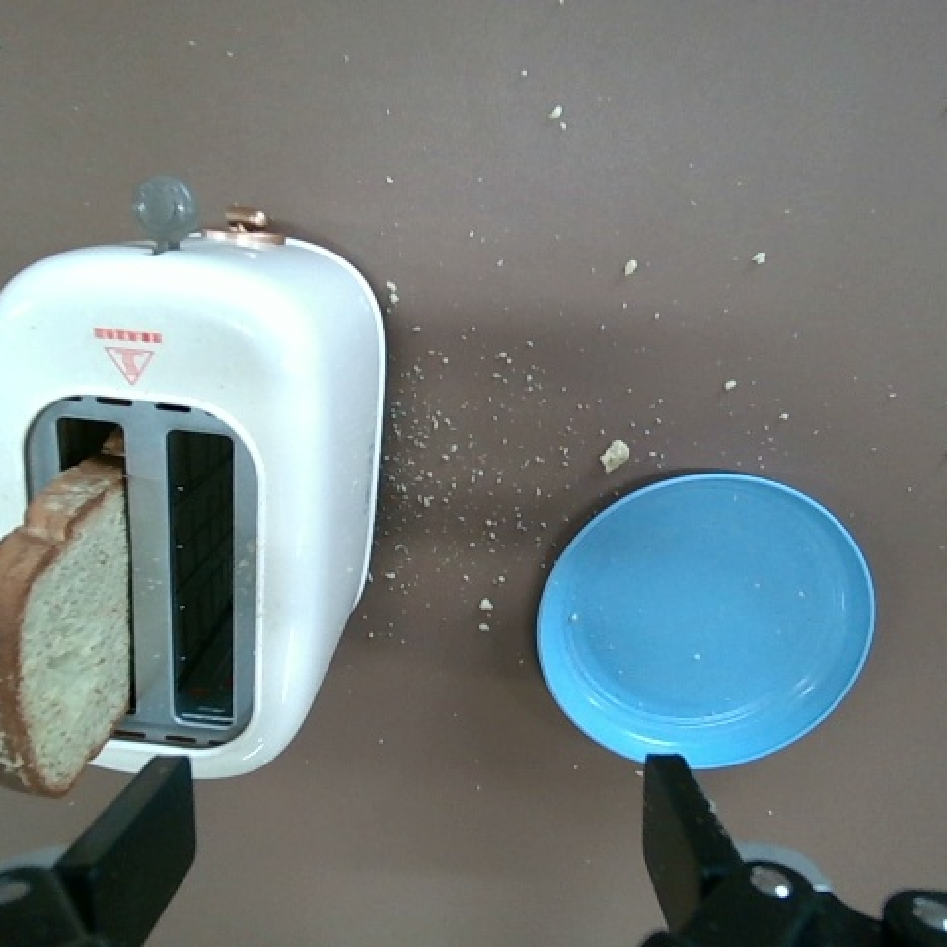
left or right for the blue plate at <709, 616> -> right
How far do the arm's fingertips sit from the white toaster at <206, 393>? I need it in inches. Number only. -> 6.5
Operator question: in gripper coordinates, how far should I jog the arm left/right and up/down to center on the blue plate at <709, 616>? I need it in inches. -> right: 6.2; down: 1.9
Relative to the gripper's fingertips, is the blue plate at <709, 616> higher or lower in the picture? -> higher
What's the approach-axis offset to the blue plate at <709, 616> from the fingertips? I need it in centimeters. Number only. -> 30.3
